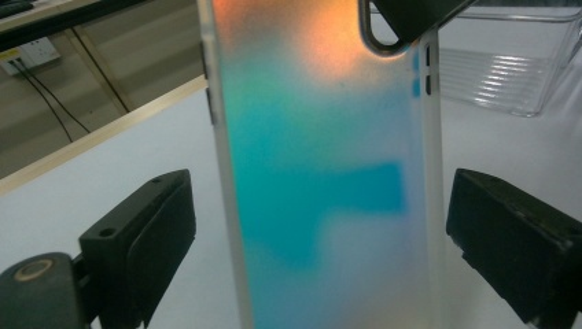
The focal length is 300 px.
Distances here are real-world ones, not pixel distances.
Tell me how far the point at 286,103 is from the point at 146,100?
153.8 cm

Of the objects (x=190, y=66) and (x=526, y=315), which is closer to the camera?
(x=526, y=315)

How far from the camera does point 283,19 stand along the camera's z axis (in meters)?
0.083

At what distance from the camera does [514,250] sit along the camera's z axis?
0.070 metres

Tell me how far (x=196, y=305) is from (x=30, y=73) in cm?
135.2

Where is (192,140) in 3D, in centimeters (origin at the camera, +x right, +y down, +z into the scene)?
(-10.2, -2.5, 30.8)

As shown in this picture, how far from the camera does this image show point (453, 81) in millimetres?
281

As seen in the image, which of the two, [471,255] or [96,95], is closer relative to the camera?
[471,255]

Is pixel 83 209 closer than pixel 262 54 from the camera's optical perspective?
No

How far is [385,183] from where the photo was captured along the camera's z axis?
3.79 inches

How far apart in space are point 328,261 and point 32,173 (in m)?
0.438

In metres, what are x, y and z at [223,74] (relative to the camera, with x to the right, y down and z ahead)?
(-0.019, -0.025, 0.083)

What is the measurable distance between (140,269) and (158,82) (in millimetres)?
1557

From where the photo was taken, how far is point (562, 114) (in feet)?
0.732

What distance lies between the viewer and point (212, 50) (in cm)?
8.2

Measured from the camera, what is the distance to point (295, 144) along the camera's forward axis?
0.090 m

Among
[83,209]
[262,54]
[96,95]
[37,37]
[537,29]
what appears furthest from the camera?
[96,95]

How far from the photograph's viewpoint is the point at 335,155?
92 mm

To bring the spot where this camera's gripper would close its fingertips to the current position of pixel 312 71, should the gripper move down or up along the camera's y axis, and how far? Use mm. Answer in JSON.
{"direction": "up", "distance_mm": 34}

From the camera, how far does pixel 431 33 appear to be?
91mm

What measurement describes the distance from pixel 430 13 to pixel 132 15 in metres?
1.499

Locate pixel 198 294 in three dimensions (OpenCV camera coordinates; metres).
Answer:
(-0.056, 0.078, 0.178)

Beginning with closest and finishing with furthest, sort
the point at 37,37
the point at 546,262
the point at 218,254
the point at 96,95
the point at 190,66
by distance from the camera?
the point at 546,262, the point at 218,254, the point at 37,37, the point at 96,95, the point at 190,66

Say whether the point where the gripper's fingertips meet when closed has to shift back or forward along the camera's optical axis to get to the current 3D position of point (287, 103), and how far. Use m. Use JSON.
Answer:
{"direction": "back", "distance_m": 0.026}

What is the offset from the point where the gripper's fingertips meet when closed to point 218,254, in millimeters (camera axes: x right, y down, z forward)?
(-58, 52, 83)

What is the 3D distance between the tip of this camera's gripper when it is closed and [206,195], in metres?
0.151

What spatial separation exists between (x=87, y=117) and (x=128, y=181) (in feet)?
4.076
